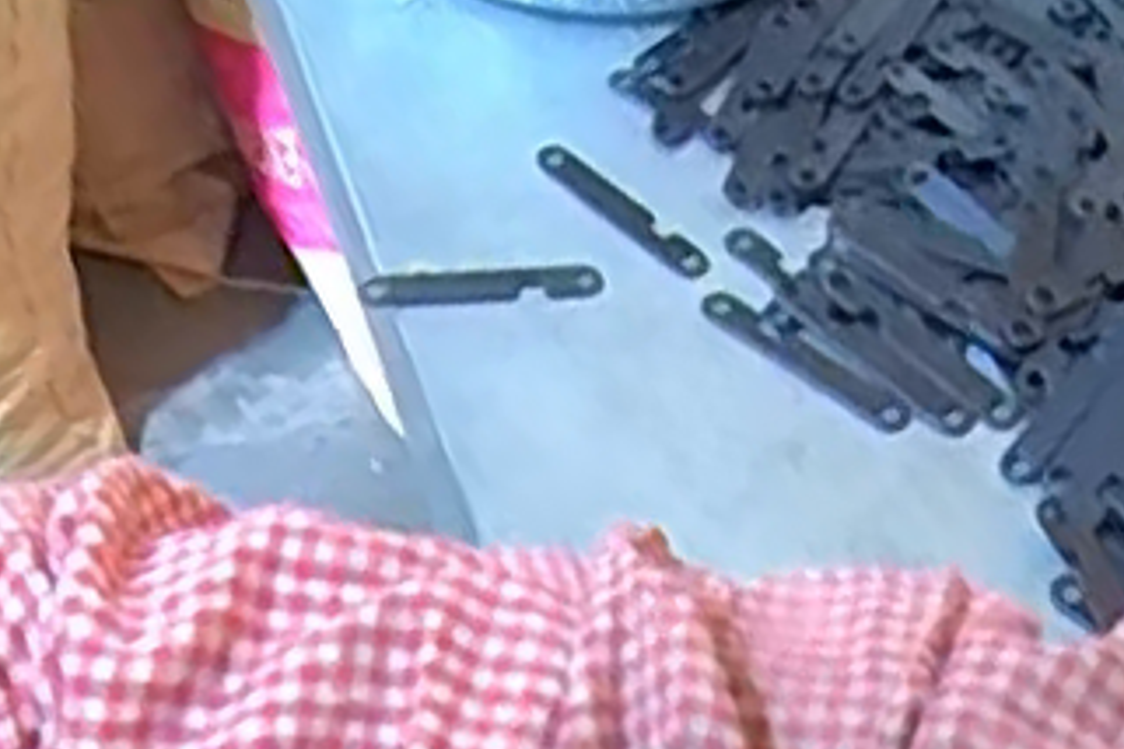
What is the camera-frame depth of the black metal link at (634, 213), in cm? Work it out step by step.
Edges: (540, 148), (706, 276)
Actual size parallel to the image plane ≈ 4.8 cm
Apparent size = √((706 − 540)² + (276 − 148)²) = 210 px
Focal length ≈ 1980 px
Depth = focal length × actual size / apparent size = 1980 × 4.8 / 210 = 45.3 cm
